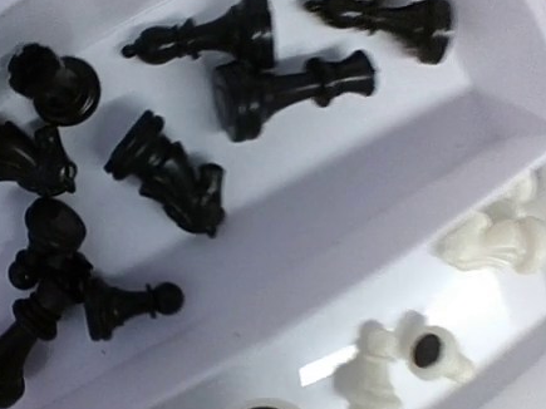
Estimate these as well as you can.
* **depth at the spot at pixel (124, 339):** 10.4 centimetres
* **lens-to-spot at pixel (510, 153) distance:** 10.2 centimetres
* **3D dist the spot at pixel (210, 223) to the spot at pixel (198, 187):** 0.9 centimetres
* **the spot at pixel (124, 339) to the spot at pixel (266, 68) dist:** 7.7 centimetres
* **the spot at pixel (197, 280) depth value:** 10.6 centimetres
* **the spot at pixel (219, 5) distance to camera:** 10.2 centimetres
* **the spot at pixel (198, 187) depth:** 9.9 centimetres
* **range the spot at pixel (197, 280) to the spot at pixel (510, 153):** 8.8 centimetres
